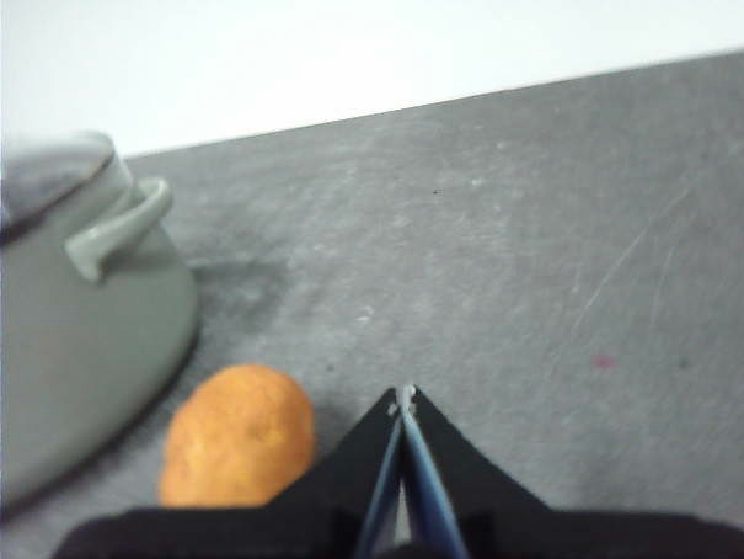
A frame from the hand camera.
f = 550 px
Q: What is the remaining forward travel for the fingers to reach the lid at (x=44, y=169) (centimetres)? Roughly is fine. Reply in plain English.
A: Along the tool axis, the lid at (x=44, y=169) sits beyond the tool tip by 28 cm.
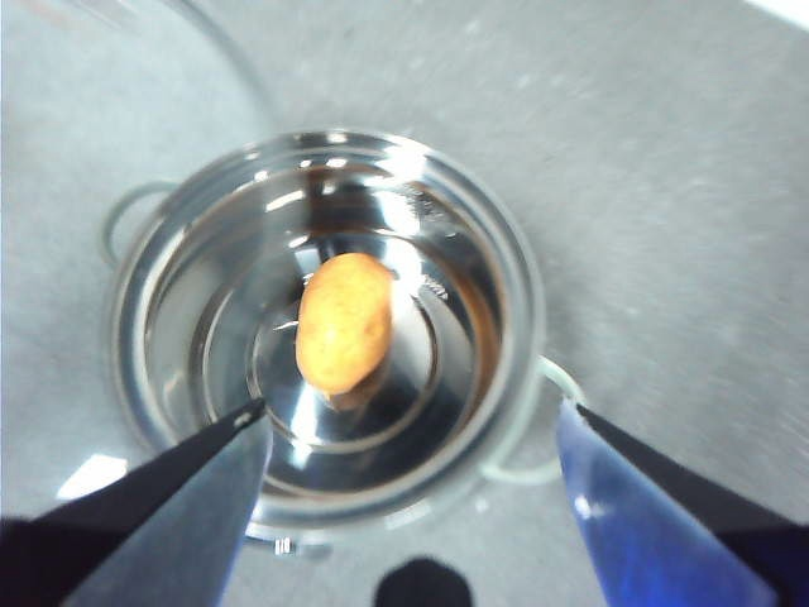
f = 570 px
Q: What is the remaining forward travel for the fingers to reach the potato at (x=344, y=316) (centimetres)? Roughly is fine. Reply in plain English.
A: Along the tool axis, the potato at (x=344, y=316) sits beyond the tool tip by 19 cm.
